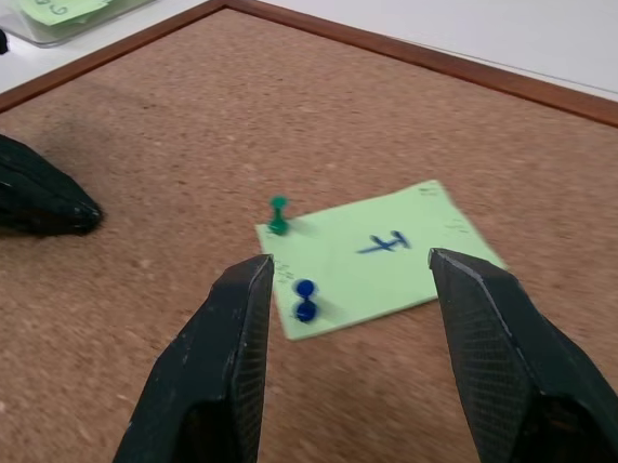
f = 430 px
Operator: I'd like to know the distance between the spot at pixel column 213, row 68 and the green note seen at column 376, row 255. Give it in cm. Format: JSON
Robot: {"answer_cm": 16.6}
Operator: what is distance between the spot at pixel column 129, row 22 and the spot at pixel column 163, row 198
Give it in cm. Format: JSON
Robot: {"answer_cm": 22.1}
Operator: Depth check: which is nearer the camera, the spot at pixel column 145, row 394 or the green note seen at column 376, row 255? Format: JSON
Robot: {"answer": "spot at pixel column 145, row 394"}
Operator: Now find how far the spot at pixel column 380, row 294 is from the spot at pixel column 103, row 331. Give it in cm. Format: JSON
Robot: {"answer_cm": 9.0}
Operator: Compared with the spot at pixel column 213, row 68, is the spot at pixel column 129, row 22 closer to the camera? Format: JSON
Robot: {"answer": false}
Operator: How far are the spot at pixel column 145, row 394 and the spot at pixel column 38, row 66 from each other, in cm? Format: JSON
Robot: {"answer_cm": 30.8}
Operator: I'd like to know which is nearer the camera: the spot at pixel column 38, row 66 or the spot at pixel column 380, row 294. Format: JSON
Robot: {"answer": "spot at pixel column 380, row 294"}
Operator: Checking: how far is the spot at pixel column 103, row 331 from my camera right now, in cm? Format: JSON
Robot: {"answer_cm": 13.8}
